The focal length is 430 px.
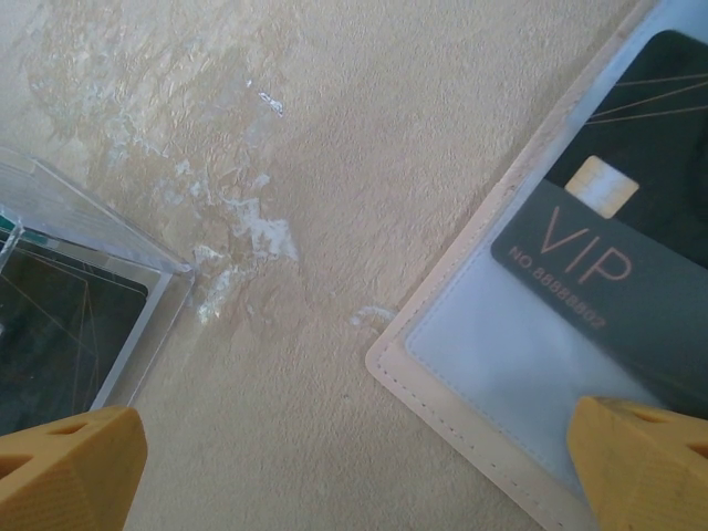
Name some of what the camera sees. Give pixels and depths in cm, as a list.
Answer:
- dark VIP credit card (620, 221): 9.6 cm
- card holder (476, 376): 10.4 cm

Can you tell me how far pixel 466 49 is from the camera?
0.120 metres

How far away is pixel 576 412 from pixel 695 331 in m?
0.029

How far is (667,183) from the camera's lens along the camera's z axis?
3.71 inches

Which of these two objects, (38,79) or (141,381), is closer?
(141,381)

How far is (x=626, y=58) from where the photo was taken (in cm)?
10.5

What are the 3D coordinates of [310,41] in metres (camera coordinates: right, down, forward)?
(-0.013, -0.070, 0.137)

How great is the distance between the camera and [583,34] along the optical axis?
11.0cm

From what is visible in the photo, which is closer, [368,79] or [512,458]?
[512,458]

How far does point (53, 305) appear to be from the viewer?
0.378 ft

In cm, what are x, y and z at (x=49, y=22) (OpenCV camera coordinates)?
(-12.7, -10.1, 18.1)

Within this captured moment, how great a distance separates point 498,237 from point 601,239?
22 mm

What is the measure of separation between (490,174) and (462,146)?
0.011 metres

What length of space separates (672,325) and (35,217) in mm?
151

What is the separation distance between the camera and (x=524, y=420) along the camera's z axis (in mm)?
99

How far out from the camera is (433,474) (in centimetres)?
10.7

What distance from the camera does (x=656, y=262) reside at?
9.3cm
